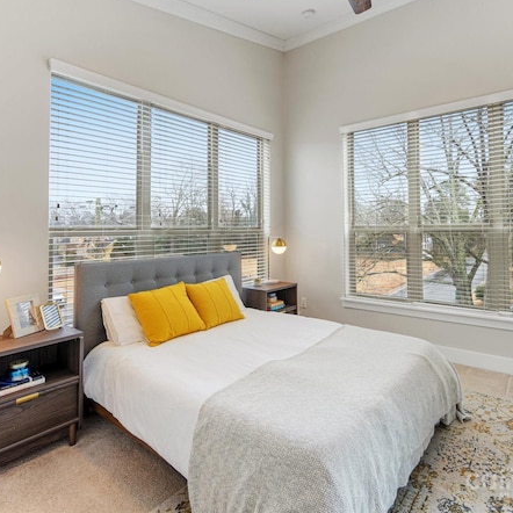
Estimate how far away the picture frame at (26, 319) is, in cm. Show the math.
Edges: (19, 296), (27, 335)
True span ≈ 26.0 cm
Span in pixels = √((27 − 19)² + (335 − 296)²) = 40 px
Focal length ≈ 350 px
Distance = focal length × true span ÷ span in pixels = 350 × 26.0 ÷ 40 = 227.5 cm
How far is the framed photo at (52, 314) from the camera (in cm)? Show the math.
Edges: (48, 302), (55, 329)
True span ≈ 19.2 cm
Span in pixels = √((55 − 48)² + (329 − 302)²) = 28 px
Distance = focal length × true span ÷ span in pixels = 350 × 19.2 ÷ 28 = 240.0 cm
